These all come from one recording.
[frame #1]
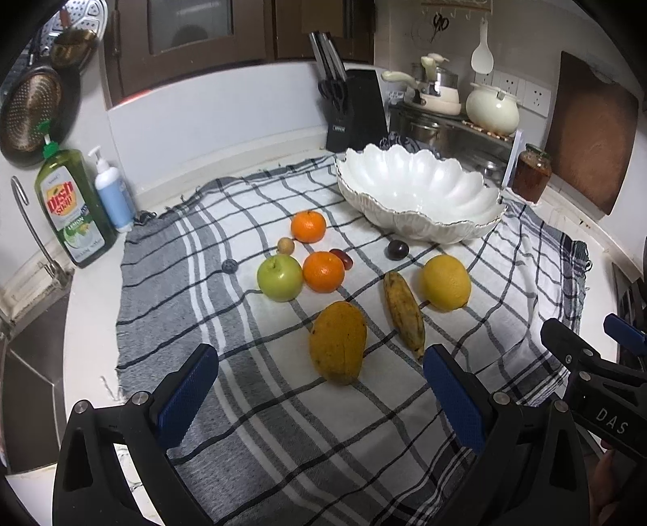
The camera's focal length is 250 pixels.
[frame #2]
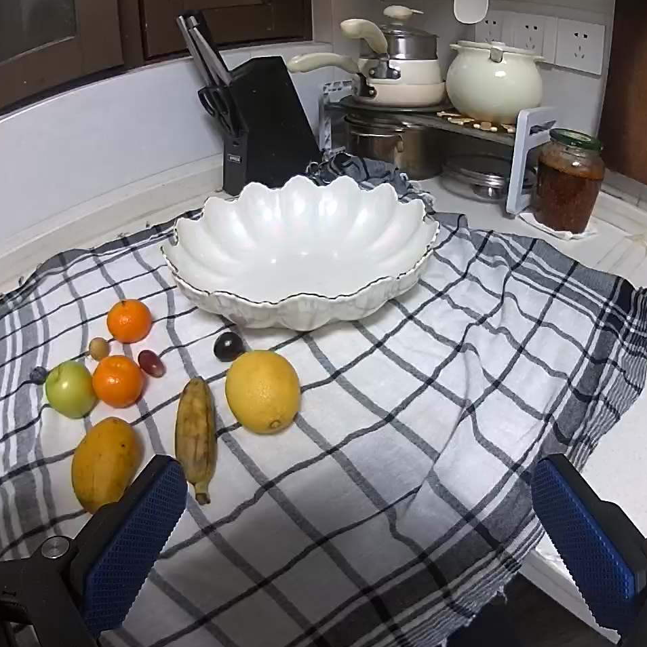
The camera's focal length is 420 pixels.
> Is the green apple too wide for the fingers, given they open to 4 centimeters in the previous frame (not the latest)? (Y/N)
Y
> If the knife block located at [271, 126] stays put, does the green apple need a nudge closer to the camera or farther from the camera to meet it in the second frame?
farther
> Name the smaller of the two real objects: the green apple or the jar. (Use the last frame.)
green apple
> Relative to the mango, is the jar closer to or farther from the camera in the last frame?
farther
